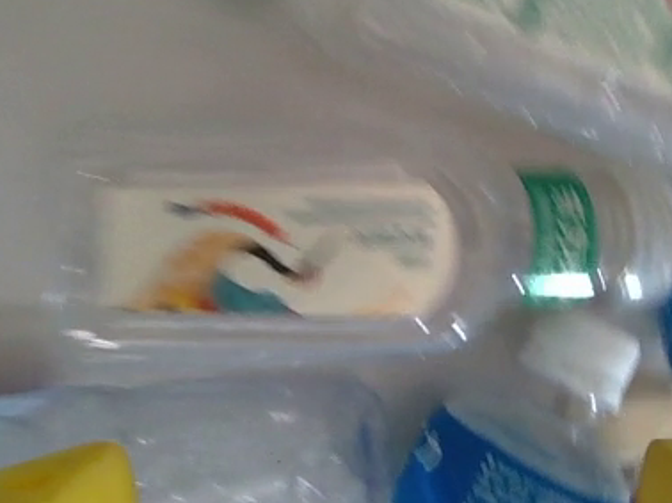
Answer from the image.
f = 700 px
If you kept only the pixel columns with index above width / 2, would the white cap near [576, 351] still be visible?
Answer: yes
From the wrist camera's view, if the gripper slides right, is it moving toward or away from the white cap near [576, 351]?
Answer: toward
